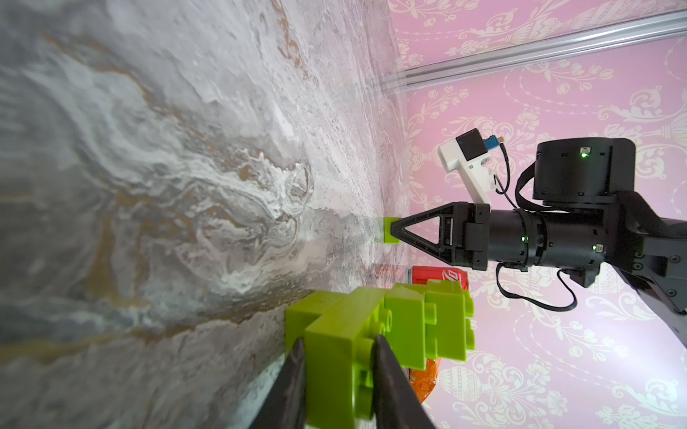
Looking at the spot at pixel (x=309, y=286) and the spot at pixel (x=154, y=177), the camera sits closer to the spot at pixel (x=154, y=177).
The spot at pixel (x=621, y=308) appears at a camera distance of 20.3 inches.
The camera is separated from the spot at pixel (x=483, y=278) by 23.8 inches.
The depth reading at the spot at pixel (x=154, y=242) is 2.4 inches.
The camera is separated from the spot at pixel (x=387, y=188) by 13.7 inches.
